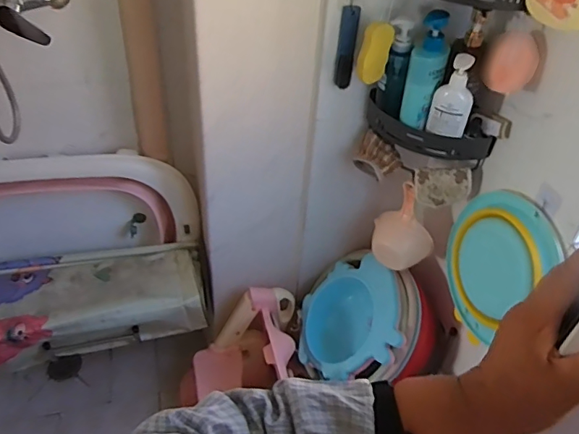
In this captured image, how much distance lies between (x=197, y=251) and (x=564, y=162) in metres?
0.95

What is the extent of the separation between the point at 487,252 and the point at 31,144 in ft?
3.47

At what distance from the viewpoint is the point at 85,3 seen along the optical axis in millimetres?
1087

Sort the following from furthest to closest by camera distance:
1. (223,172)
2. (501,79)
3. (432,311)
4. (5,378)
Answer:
1. (5,378)
2. (432,311)
3. (223,172)
4. (501,79)

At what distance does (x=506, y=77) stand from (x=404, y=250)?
0.45 m

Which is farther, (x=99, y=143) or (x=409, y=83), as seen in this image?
(x=99, y=143)

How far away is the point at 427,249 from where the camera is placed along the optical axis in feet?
3.81

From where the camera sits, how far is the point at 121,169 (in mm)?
1268

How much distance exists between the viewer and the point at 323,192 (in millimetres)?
1252

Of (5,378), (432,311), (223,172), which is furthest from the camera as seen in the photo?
(5,378)

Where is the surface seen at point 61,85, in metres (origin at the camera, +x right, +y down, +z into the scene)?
(-0.532, -0.307, 1.129)

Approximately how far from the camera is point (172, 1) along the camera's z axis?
3.544 ft

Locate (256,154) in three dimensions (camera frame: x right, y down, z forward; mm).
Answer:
(-76, -145, 1118)

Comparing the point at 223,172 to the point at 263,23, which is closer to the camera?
the point at 263,23

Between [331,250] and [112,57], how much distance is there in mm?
777

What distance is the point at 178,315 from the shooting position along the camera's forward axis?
50.25 inches

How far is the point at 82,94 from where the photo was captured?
1.17 meters

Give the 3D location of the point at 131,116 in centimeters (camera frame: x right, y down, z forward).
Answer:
(-41.1, -26.3, 125.7)

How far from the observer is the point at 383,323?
115.6cm

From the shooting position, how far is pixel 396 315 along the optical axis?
1148mm

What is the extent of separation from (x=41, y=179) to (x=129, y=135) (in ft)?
0.80

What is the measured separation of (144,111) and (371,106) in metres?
0.59

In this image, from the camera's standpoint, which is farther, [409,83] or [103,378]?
[103,378]
